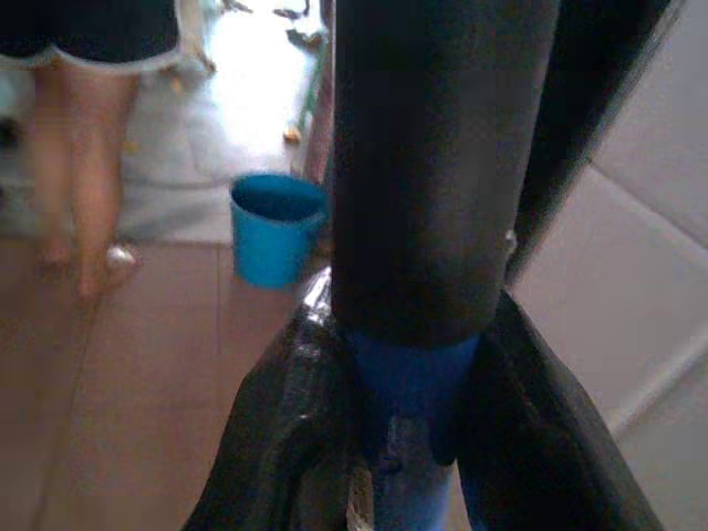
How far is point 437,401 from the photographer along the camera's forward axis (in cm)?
6.7

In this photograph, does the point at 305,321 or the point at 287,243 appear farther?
the point at 287,243

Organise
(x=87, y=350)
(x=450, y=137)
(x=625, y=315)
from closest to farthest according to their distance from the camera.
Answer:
(x=450, y=137) < (x=625, y=315) < (x=87, y=350)

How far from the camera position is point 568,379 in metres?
0.06

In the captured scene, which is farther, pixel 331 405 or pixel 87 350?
pixel 87 350

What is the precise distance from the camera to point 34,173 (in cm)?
107.3

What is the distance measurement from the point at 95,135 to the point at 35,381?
48.8 cm

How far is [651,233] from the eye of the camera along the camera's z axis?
1.102ft

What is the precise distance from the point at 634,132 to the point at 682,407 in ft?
0.69

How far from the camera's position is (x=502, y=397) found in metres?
0.06

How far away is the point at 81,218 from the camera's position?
949 mm

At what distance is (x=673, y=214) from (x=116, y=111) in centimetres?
93.5

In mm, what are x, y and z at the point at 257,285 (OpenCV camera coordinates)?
(-252, 64, 1156)

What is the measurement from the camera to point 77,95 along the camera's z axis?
2.784ft

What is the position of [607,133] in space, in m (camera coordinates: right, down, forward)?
(0.214, -0.108, 0.377)

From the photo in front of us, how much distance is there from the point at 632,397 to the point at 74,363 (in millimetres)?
946

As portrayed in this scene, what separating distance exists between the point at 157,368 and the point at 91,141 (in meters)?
0.48

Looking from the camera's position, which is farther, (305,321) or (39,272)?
(39,272)

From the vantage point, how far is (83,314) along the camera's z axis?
3.168 feet

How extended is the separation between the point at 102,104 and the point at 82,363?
51.0 centimetres

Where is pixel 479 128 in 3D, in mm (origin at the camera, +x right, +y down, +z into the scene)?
(15, -16, 53)

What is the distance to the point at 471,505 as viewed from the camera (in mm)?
70

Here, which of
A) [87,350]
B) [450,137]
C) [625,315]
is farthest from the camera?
[87,350]
